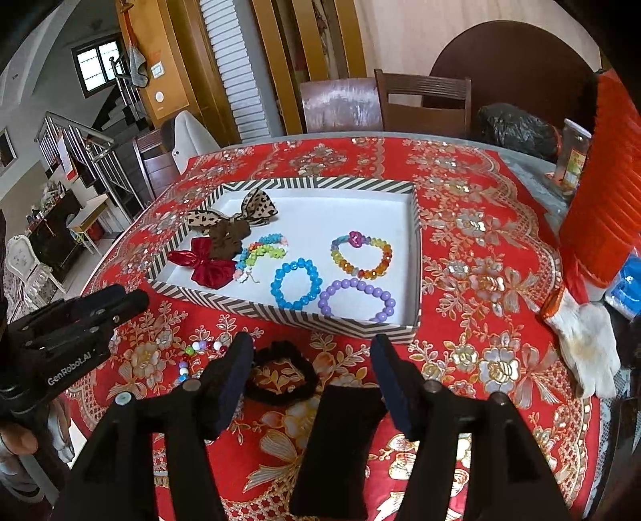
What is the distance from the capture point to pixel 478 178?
36.1 centimetres

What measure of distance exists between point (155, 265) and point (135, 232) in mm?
265

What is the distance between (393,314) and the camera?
22.5 centimetres

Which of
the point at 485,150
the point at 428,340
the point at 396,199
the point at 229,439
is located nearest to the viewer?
the point at 229,439

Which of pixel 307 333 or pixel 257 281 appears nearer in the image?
pixel 307 333

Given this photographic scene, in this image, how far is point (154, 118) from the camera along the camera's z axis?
1.02 metres

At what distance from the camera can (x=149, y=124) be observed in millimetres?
2556

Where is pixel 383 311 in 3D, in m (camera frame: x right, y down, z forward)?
(0.071, 0.036, 0.226)

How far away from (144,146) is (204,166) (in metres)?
0.71

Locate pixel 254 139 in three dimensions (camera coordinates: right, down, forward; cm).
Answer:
(-29.9, -73.1, 116.3)

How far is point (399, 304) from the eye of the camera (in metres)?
0.23

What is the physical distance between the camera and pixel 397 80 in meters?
0.67

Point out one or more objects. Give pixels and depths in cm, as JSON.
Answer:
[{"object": "desk", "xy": [481, 249], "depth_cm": 25.7}]

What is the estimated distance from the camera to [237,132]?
114.1cm

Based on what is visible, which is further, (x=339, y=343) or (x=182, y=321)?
(x=182, y=321)

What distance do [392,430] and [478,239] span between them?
0.26 m

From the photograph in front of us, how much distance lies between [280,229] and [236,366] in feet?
0.89

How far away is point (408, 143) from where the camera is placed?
48.4 cm
